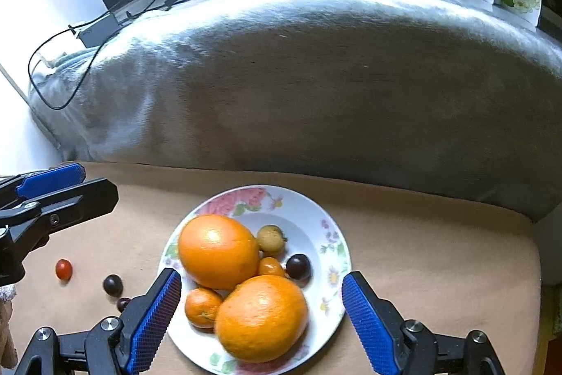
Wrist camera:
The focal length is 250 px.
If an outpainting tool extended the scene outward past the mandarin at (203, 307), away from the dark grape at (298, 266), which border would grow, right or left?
left

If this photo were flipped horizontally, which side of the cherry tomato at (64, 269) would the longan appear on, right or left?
left

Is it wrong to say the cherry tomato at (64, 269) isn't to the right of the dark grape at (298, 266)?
no

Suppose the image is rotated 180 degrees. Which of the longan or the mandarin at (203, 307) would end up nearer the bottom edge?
the longan

